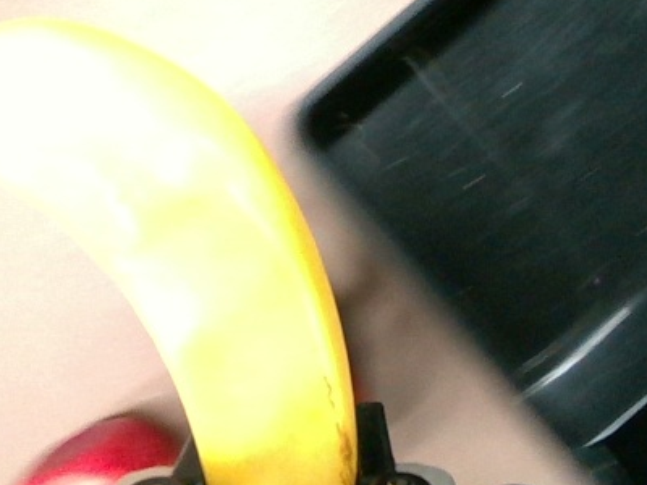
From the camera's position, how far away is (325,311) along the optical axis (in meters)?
0.115

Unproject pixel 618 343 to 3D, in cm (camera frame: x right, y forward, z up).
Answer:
(15.0, 31.8, -5.1)

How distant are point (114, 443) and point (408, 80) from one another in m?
0.212

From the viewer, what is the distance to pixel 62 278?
0.306 m

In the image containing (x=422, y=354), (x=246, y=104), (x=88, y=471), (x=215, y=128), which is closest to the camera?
(x=215, y=128)

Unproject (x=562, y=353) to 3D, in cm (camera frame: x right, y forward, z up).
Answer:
(12.1, 31.9, -5.6)

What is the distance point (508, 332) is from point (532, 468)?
0.249ft

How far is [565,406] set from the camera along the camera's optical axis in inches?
12.74

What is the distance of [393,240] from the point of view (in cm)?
30.7

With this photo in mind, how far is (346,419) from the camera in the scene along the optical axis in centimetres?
12.0

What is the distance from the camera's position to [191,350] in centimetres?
11.3

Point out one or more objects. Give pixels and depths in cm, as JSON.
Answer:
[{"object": "red fruit", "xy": [94, 458], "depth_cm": 27.4}, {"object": "box", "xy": [620, 178], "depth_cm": 30.4}, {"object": "banana", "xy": [181, 277], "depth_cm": 10.9}]

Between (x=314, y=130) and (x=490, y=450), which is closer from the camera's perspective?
(x=314, y=130)

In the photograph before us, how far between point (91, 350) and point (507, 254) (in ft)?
0.689

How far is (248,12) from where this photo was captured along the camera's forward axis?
11.28 inches

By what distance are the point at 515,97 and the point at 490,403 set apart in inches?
6.09

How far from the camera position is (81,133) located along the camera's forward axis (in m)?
0.102
